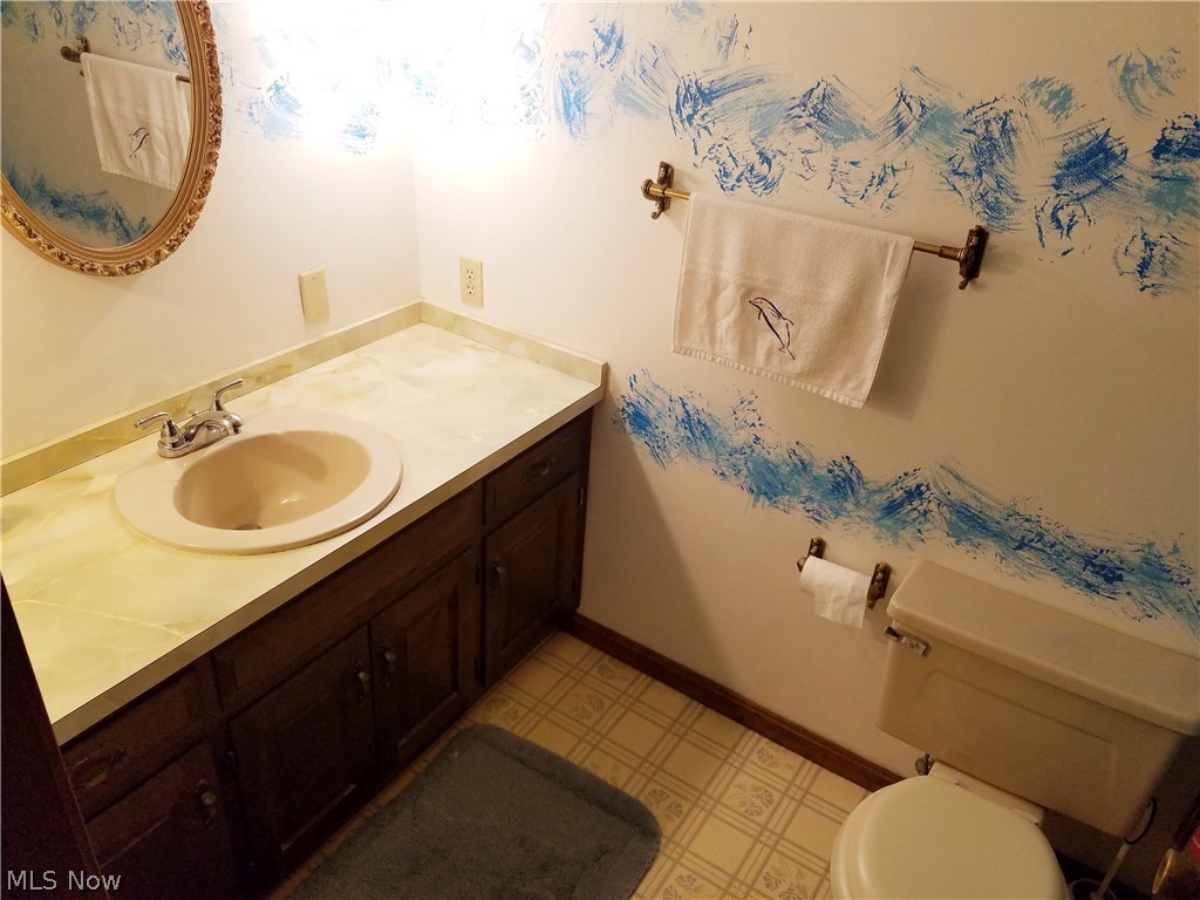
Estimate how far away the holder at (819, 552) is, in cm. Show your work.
Edges: (807, 548), (887, 591)
Real size ≈ 18.7 cm
Size in the image = √((887 − 807)² + (591 − 548)²) = 91 px
Focal length ≈ 900 px
Distance from the camera = focal length × real size / size in the image = 900 × 18.7 / 91 = 184.9 cm
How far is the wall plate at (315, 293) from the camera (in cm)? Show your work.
Edges: (310, 271), (317, 322)
Real size ≈ 11.7 cm
Size in the image = √((317 − 310)² + (322 − 271)²) = 51 px
Distance from the camera = focal length × real size / size in the image = 900 × 11.7 / 51 = 206.5 cm
